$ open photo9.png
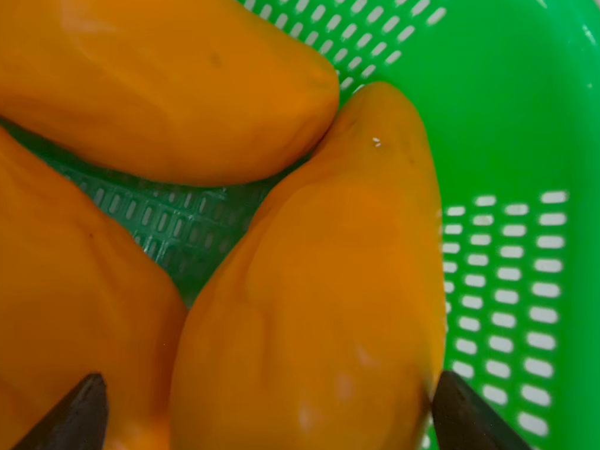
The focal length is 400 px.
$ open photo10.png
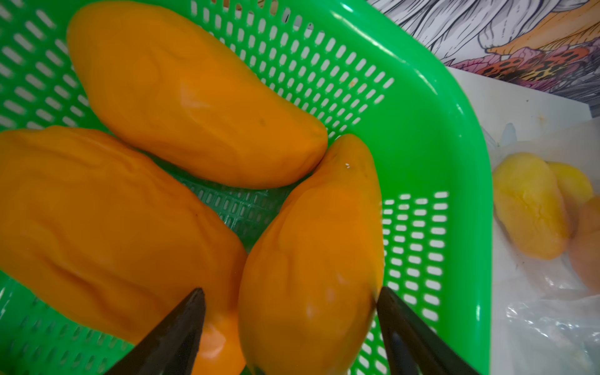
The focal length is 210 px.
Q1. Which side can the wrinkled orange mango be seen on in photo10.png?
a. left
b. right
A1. a.

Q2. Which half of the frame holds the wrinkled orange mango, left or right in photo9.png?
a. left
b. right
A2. a.

